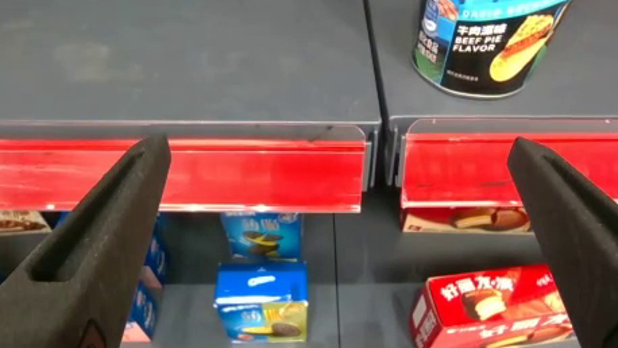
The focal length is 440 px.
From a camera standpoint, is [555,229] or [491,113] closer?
[555,229]

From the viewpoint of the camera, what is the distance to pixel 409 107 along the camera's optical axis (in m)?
0.233

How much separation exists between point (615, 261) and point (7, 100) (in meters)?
0.277

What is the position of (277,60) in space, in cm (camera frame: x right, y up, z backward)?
(-1.9, 6.7, -25.7)

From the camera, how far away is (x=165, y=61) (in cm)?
25.6

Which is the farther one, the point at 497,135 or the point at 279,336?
the point at 279,336

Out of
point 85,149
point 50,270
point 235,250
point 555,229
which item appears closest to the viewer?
point 50,270

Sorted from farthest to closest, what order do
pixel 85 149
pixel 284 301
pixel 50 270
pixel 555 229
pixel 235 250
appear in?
pixel 235 250 → pixel 284 301 → pixel 85 149 → pixel 555 229 → pixel 50 270

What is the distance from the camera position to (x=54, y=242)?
0.082 m

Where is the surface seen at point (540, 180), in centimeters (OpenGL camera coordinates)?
(5.7, -0.1, -10.7)

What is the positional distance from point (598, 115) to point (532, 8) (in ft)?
0.239

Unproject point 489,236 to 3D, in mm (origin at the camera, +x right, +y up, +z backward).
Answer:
(259, -90, -634)

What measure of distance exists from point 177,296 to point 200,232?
0.095m

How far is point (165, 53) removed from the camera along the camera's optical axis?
260mm

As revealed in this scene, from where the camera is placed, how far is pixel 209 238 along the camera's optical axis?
0.635 m

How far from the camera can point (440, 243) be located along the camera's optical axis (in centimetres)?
63.0

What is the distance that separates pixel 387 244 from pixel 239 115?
446 millimetres

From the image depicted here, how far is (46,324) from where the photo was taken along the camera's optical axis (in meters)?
0.068

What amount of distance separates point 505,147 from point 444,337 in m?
0.324

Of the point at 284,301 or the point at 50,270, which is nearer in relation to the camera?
the point at 50,270

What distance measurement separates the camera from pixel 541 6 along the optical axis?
0.643ft

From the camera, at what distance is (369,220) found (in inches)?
25.66

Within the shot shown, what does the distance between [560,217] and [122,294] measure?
9.6 cm
